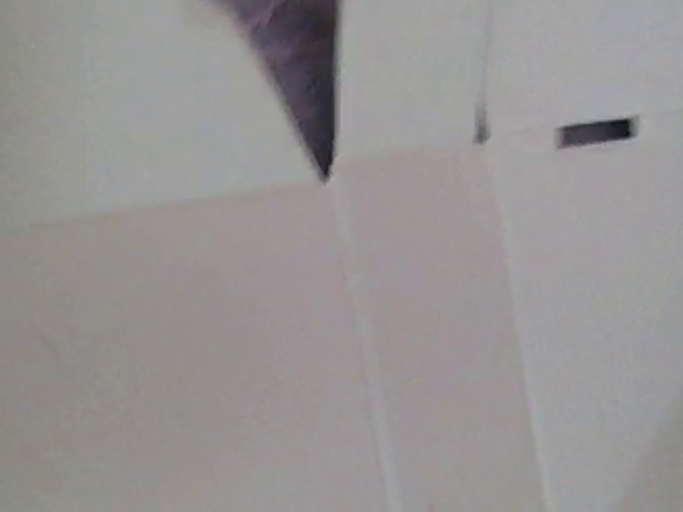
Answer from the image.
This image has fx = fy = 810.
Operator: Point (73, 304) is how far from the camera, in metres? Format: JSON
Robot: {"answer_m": 0.139}
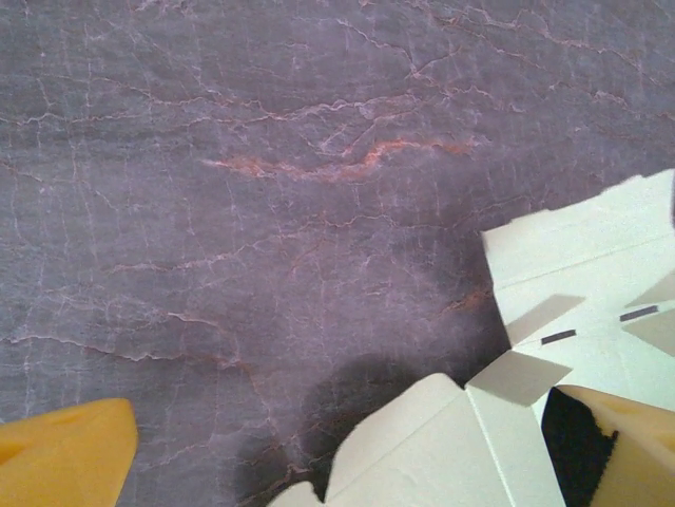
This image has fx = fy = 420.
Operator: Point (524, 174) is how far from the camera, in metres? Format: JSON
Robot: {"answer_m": 0.296}
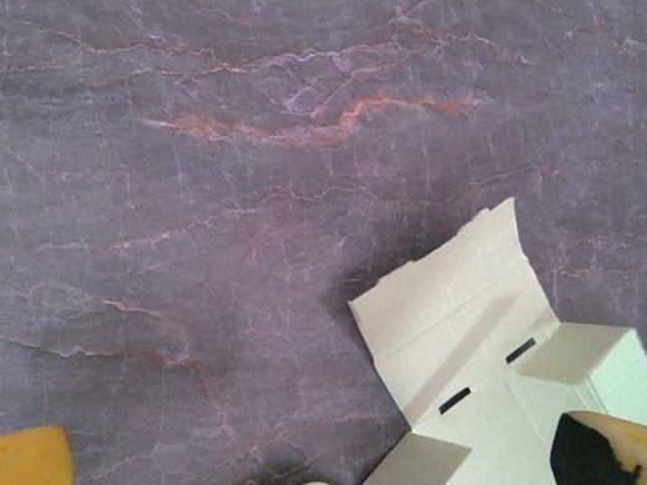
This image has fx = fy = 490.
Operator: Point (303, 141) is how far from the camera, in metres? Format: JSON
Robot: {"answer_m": 0.238}
